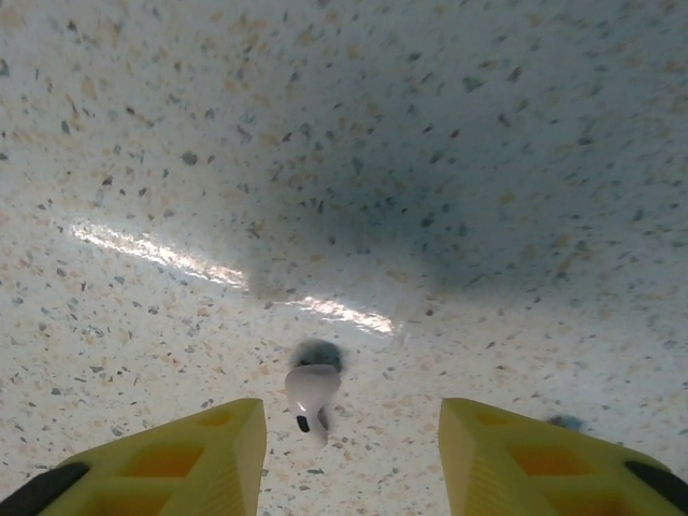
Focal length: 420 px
The depth of the tiny pale pink stemmed earbud at [312, 392] is 11.7 centimeters.
The depth of the speckled table at [452, 140] is 10.3 centimeters.
The depth of the surface at [587, 460] is 6.4 centimeters.
The depth of the surface at [111, 258] is 11.6 centimeters.
